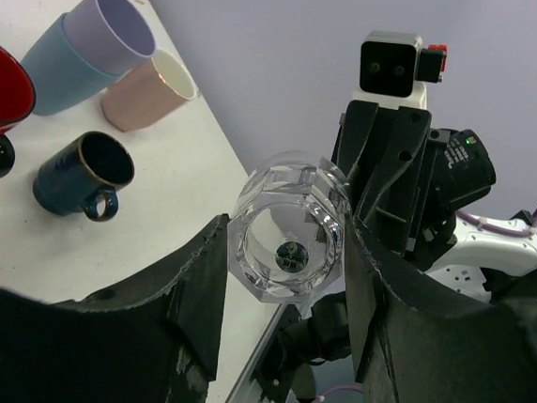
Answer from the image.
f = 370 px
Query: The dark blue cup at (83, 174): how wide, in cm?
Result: Just about 7.1 cm.
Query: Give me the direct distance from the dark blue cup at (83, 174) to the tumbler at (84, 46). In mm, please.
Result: approx 126 mm
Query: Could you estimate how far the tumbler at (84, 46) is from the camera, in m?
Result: That's 0.353 m.
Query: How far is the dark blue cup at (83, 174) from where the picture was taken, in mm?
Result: Close to 336 mm.
